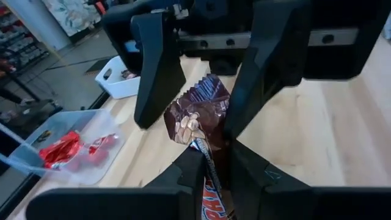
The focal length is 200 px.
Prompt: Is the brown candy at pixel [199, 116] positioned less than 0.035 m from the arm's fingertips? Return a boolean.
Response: True

